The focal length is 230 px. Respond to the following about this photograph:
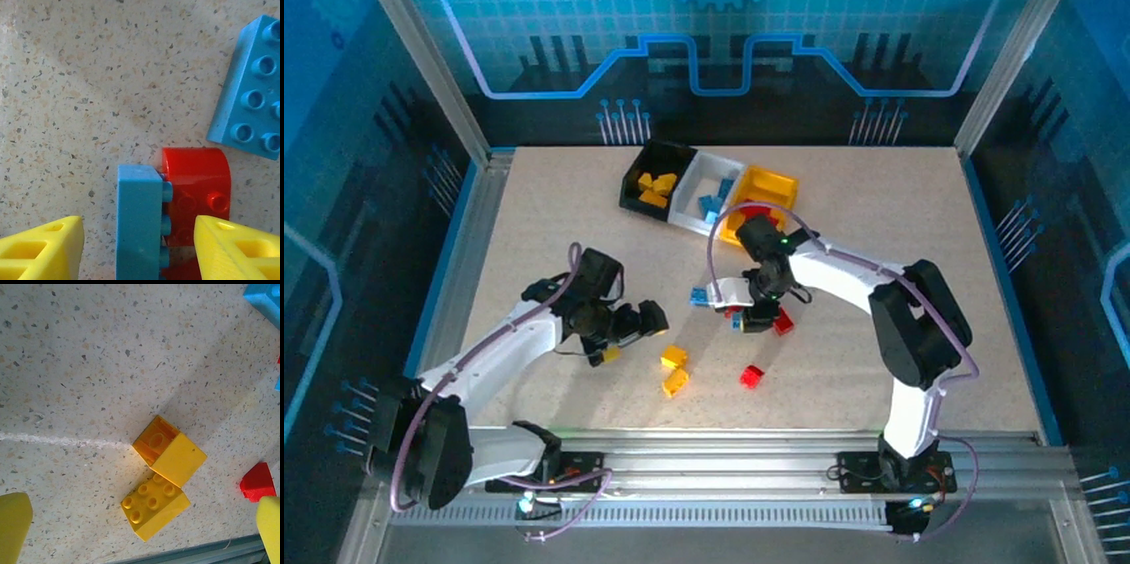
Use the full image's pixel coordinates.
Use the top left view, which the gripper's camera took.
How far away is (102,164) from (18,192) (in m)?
0.048

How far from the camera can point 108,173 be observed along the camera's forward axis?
0.126 metres

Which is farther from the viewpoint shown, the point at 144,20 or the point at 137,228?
the point at 144,20

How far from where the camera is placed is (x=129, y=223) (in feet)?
0.316

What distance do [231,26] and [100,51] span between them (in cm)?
7.3

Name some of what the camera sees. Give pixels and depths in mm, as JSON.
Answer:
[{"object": "blue brick", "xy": [139, 221], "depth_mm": 97}, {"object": "red brick", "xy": [197, 195], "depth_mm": 110}, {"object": "table", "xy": [35, 87], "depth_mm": 119}]

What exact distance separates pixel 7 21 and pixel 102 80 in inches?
2.20

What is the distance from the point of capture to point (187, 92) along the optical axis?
0.126 meters

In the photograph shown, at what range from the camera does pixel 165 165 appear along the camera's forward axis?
12.1 centimetres

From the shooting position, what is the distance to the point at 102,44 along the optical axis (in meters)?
0.120

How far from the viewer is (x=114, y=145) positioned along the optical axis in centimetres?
12.5

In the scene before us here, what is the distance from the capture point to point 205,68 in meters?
0.126

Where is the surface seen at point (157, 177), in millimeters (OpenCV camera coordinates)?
(7, 17, 100)

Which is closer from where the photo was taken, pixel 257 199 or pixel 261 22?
pixel 261 22

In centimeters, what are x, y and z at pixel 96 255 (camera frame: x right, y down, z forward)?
(-2.5, 6.6, 12.9)

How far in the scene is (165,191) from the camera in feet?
0.333

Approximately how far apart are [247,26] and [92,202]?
0.411 ft
